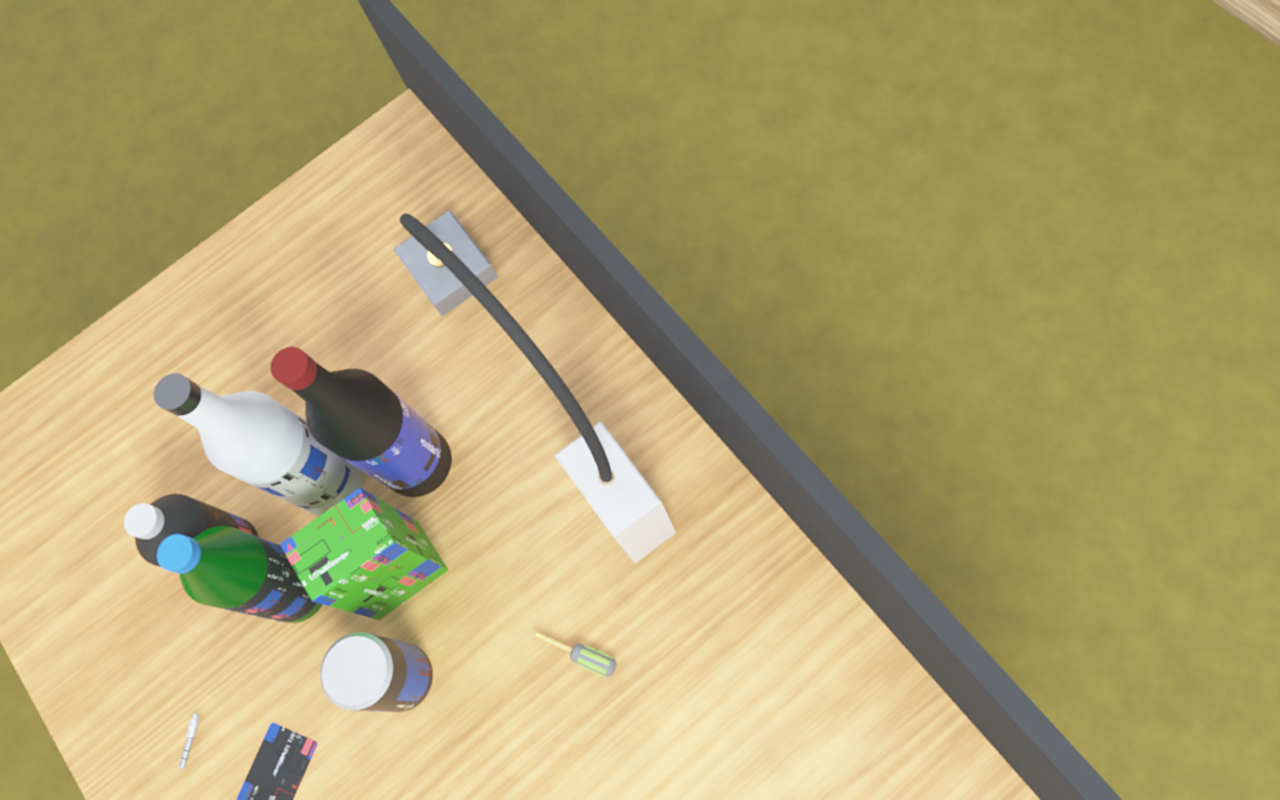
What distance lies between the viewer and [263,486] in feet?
3.05

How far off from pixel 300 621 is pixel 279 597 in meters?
0.09

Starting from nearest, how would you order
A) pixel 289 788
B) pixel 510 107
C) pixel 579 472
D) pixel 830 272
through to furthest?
pixel 579 472
pixel 289 788
pixel 830 272
pixel 510 107

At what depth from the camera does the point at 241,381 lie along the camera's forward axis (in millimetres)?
1122

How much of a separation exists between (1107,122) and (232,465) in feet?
5.79

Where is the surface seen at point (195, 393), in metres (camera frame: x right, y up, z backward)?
(-0.347, 0.005, -0.795)

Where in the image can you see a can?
(375, 674)

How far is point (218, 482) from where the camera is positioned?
1088mm

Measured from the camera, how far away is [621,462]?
886mm

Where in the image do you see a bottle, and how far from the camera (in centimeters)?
[261, 444], 87.4 centimeters

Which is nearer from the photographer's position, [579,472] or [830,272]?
[579,472]

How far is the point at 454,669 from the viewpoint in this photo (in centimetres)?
99.7

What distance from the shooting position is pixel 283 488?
0.94m

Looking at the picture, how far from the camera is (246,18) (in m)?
2.30

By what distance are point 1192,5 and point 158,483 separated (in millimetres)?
2059

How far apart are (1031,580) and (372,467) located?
1.23 meters

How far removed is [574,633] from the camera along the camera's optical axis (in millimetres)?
994

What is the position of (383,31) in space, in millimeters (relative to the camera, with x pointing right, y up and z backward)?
(-271, 390, -1077)

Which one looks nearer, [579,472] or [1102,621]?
[579,472]
